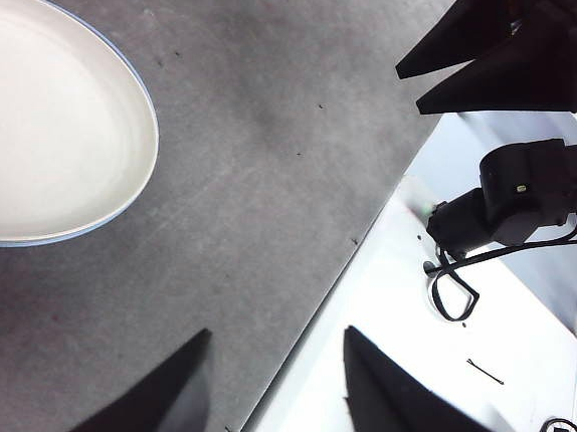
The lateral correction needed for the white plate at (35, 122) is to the left.
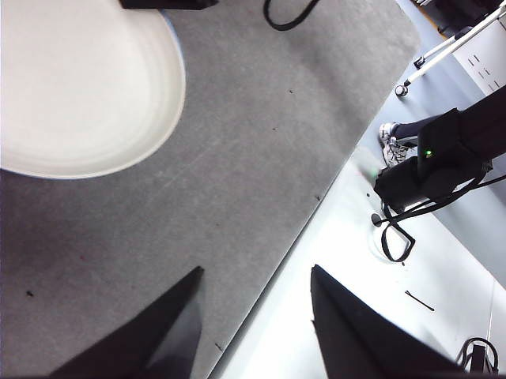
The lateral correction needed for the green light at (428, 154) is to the right.
